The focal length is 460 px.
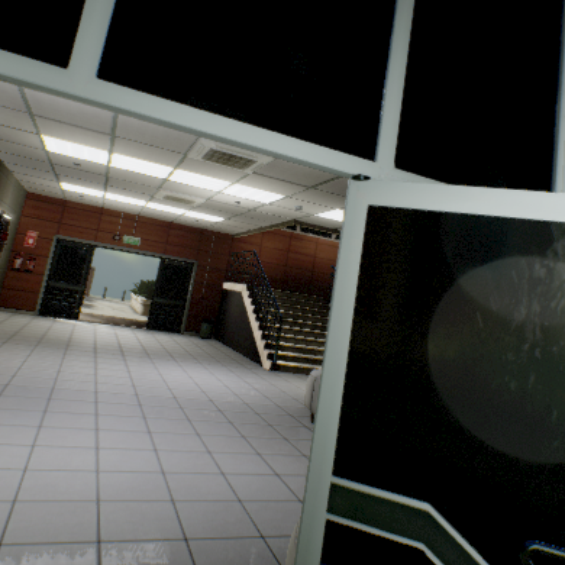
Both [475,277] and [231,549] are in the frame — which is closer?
[475,277]

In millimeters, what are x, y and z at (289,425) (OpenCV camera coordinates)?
(82, 1718, 6085)

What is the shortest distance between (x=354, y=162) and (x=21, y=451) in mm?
3704

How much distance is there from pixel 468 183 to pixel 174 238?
13.1 meters

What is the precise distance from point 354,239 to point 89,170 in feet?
26.7

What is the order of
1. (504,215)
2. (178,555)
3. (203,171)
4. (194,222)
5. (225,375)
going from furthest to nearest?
(194,222)
(225,375)
(203,171)
(178,555)
(504,215)

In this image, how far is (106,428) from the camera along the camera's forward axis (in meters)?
4.82

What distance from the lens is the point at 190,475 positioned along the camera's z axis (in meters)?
4.02

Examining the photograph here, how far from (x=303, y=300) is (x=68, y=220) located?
7046mm

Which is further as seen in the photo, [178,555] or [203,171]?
[203,171]

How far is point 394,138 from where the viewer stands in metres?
1.71

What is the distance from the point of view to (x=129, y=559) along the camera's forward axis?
2.76 metres

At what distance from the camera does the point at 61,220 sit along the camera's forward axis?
514 inches

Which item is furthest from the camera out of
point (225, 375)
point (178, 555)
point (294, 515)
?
point (225, 375)

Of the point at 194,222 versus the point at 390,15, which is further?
the point at 194,222

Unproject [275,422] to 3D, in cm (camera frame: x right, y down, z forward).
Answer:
(-8, 169, 612)

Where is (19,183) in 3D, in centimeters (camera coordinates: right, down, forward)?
(-655, -253, 1133)

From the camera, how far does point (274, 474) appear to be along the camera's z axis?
4.36m

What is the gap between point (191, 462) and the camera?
4298 millimetres

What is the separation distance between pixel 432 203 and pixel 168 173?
22.3ft

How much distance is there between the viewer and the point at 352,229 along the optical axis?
166 centimetres

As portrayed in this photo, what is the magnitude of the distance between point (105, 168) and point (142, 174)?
0.70 m

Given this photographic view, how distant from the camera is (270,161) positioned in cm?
596
